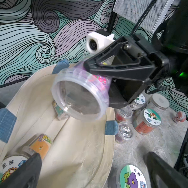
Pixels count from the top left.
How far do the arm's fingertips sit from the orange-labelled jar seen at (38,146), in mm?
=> Distance is 289 mm.
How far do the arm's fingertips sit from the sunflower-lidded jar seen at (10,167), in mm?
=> Distance is 269 mm.
